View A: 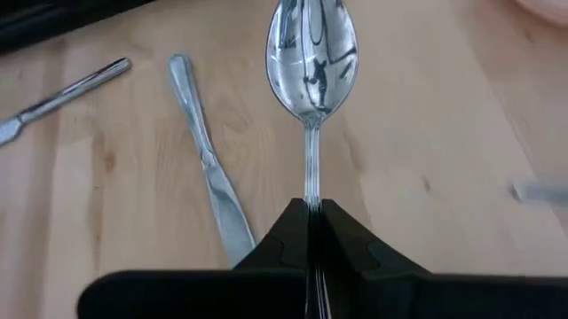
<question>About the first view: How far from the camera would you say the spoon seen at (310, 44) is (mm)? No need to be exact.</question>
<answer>110 millimetres</answer>
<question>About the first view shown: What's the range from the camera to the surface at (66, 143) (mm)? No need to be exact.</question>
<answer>240 millimetres</answer>
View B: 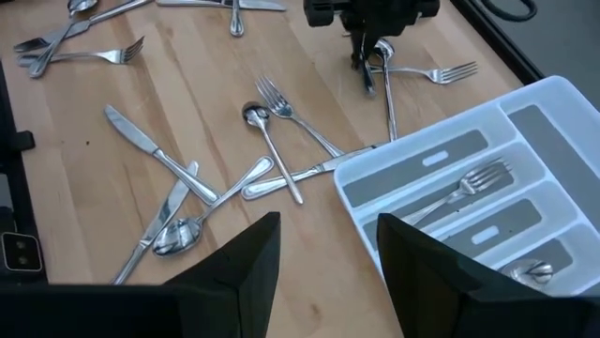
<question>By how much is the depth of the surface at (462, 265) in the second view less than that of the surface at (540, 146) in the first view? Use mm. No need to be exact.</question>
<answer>91 millimetres</answer>
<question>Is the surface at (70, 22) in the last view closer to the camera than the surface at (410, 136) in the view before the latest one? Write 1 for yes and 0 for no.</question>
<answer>0</answer>
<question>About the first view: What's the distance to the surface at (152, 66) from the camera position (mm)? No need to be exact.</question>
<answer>242 millimetres</answer>
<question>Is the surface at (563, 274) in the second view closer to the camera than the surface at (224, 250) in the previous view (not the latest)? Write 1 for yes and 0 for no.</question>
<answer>0</answer>
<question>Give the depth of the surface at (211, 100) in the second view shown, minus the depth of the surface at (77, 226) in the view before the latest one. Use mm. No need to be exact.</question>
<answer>228 millimetres</answer>
